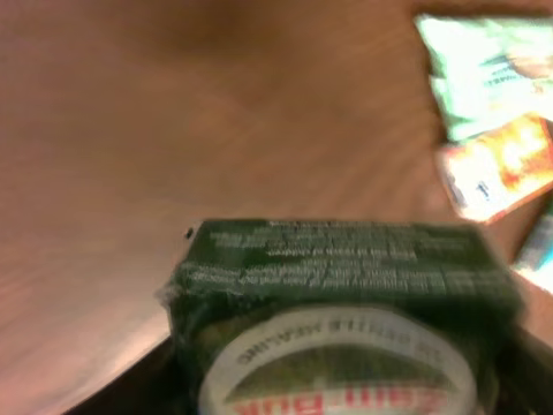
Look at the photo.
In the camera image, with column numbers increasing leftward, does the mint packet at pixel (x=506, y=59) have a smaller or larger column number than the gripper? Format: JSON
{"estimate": "smaller"}
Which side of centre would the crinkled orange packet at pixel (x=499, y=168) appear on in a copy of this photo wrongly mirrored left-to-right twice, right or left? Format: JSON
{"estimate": "right"}
